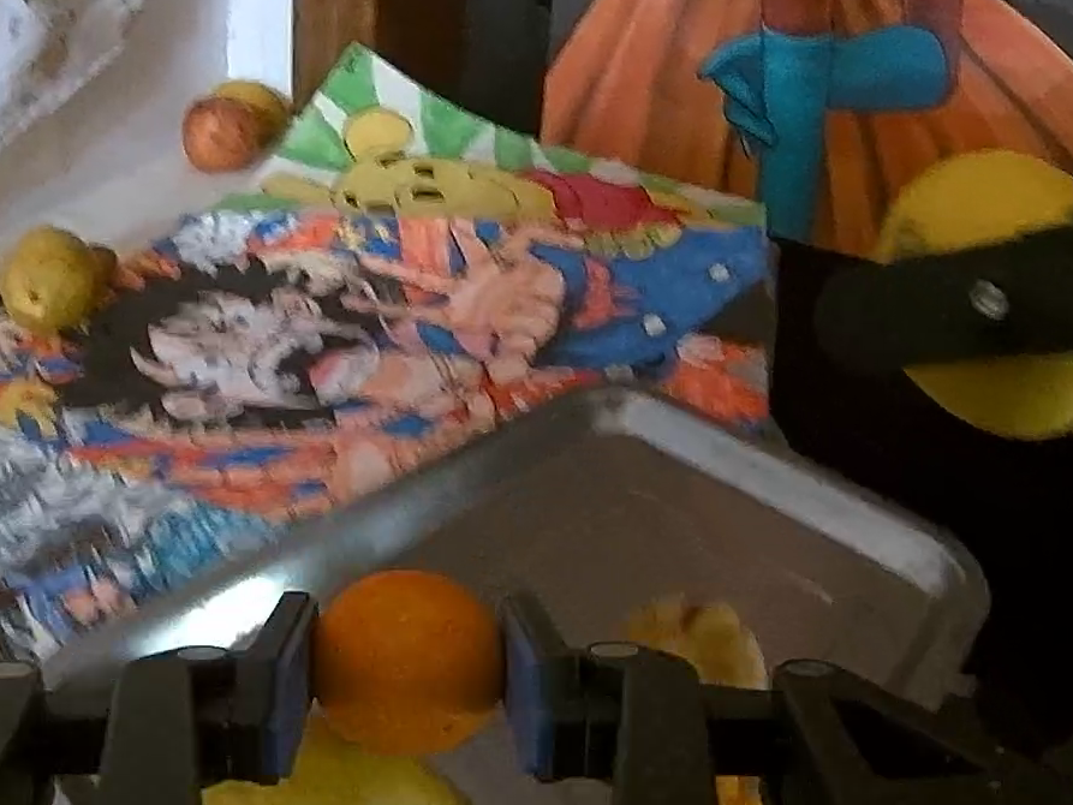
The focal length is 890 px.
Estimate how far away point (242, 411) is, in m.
0.400
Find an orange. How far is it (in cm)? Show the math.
Pixel: (409, 662)
Edges: (407, 571), (407, 756)
Size in the image = 756 - 571 = 185 px
Physical size ~ 3.0 cm
Distance = focal length * physical size / size in the image = 890 * 3.0 / 185 = 14.4 cm
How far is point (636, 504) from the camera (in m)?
0.350
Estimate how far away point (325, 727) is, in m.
0.192
